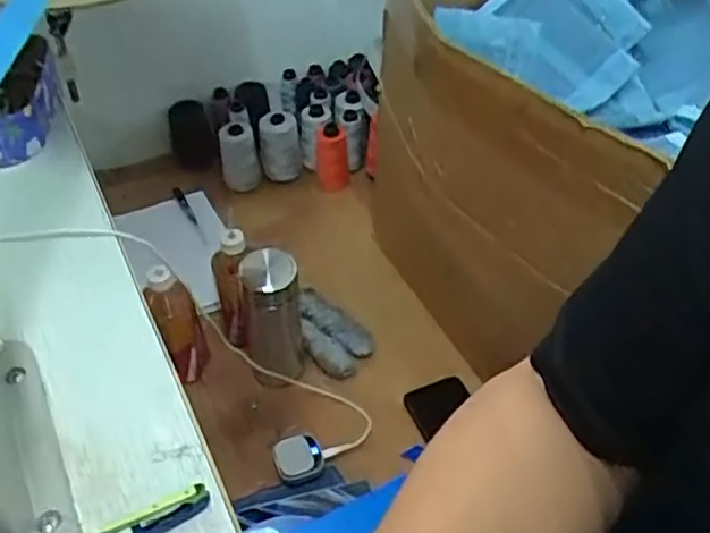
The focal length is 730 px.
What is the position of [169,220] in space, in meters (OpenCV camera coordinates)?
(-0.297, -0.074, 1.164)

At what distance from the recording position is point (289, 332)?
1028mm

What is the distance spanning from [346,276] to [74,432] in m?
0.64

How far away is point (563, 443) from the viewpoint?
1.111 ft

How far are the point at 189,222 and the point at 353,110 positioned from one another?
320 millimetres

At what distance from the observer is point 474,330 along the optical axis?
2.613 feet

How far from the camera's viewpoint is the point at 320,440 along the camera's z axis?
3.025 feet

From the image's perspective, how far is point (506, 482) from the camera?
32.0 cm

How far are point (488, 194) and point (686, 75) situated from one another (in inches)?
12.48

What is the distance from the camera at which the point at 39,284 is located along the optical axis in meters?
0.57

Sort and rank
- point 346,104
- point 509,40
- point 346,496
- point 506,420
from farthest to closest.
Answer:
point 346,104, point 346,496, point 509,40, point 506,420

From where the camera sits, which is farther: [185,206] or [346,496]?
[185,206]

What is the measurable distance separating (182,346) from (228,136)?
13.77 inches

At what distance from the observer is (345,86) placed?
120.7 centimetres

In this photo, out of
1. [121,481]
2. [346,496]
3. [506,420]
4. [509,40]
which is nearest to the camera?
[506,420]

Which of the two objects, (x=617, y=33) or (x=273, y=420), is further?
(x=273, y=420)

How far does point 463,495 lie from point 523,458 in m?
0.04

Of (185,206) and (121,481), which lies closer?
(121,481)

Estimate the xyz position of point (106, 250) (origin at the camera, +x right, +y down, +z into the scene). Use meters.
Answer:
(-0.204, -0.013, 0.596)

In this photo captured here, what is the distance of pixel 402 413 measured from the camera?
0.96m

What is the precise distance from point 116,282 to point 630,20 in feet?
2.15

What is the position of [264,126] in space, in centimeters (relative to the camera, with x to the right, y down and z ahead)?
(-13.7, -21.3, 110.7)

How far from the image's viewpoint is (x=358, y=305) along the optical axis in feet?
3.51
